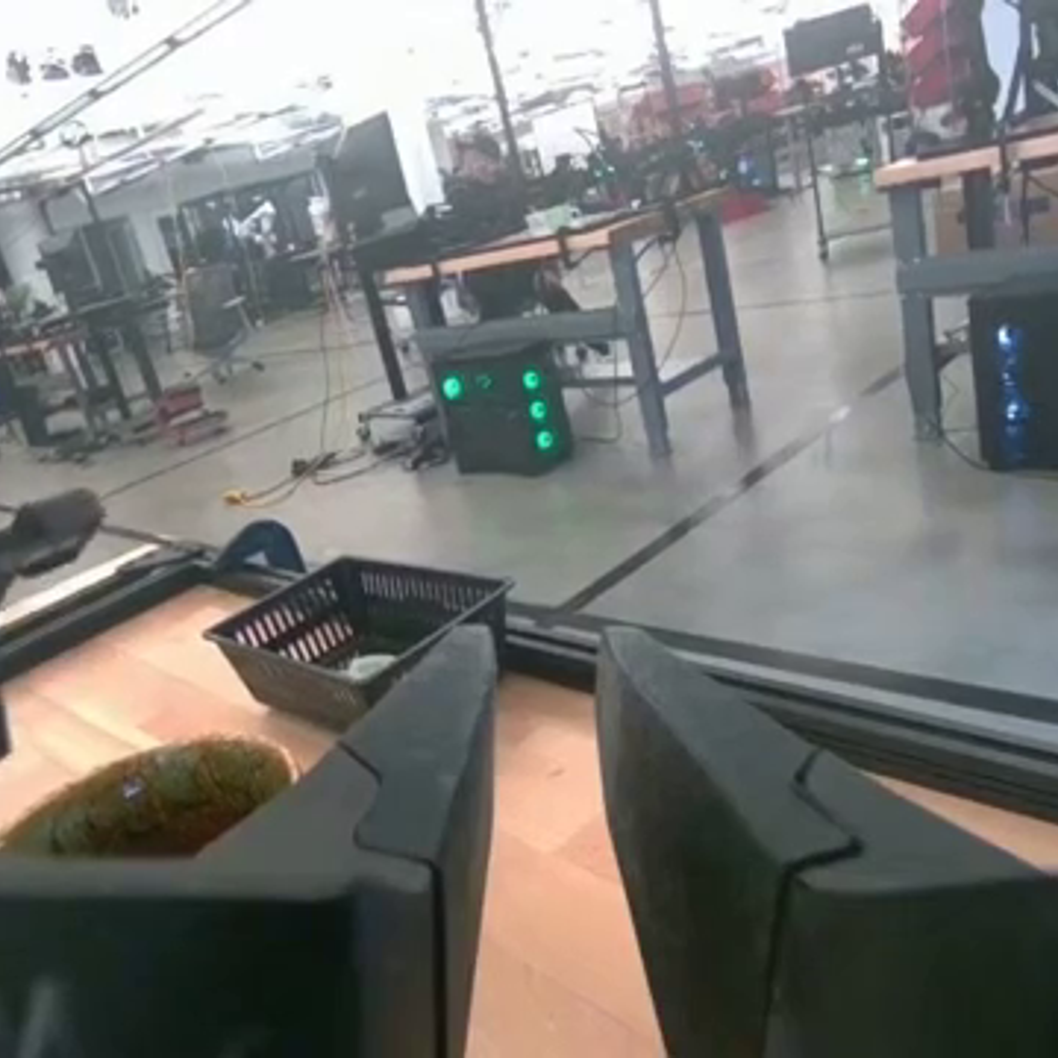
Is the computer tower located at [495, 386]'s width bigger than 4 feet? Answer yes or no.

No.

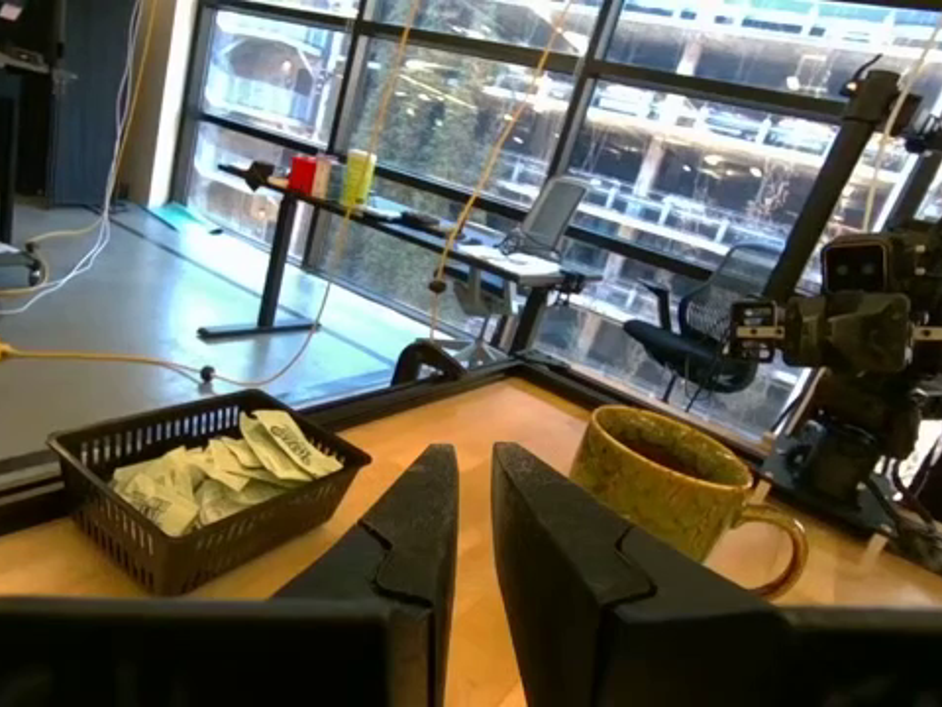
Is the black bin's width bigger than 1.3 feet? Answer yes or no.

No.

